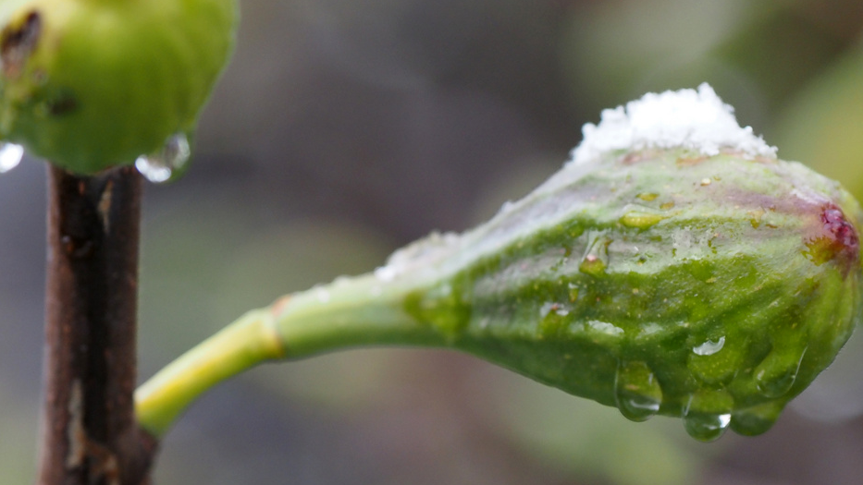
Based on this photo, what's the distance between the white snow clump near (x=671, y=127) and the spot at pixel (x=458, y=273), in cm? approximately 2.1 centimeters
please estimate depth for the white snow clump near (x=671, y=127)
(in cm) approximately 15.9 centimeters
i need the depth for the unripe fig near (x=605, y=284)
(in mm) approximately 151 millimeters
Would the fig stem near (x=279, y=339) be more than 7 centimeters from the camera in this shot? yes
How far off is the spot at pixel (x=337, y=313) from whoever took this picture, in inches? approximately 6.3 inches
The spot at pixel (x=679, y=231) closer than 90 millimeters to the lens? no
